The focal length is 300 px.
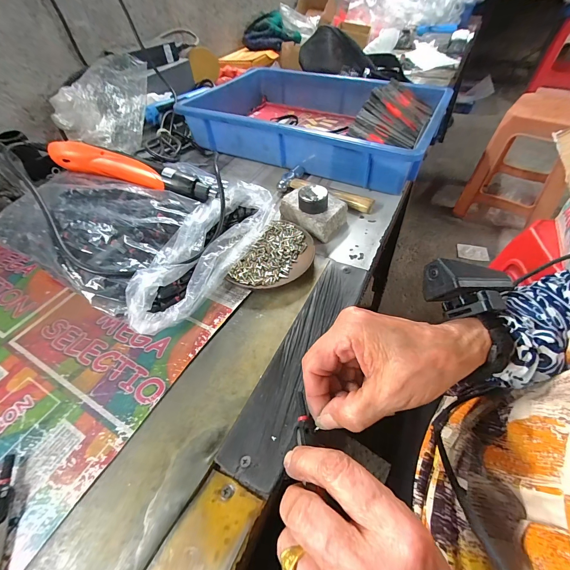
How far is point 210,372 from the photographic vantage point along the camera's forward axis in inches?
10.94

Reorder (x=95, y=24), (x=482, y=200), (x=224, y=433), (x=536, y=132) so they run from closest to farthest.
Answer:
(x=224, y=433) → (x=95, y=24) → (x=536, y=132) → (x=482, y=200)

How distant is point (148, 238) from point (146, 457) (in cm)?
22.3

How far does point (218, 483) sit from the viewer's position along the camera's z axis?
223 millimetres

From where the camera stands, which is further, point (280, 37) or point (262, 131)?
point (280, 37)

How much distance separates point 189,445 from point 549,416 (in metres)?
0.259

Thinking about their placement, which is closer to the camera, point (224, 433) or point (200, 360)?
point (224, 433)

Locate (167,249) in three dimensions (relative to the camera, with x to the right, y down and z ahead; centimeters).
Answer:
(-13.2, -4.2, 34.3)

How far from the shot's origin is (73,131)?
1.698ft

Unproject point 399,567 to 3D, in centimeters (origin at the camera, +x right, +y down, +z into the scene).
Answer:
(4.7, 11.4, 12.3)

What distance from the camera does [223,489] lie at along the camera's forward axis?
219 mm

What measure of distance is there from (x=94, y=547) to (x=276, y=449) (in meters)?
0.127

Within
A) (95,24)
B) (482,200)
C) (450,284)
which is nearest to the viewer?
(450,284)

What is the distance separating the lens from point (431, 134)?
399 millimetres

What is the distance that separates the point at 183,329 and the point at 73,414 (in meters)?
0.107

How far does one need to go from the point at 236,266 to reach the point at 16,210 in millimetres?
277

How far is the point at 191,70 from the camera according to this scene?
0.670 meters

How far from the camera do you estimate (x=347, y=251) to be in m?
0.371

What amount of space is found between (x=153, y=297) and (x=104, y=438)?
0.127 metres

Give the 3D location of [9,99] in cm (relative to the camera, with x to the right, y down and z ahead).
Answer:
(-44.8, -30.4, 49.7)

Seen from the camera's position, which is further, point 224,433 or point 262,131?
point 262,131

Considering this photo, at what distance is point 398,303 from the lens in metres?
1.100

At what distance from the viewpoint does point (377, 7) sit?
111.6 centimetres
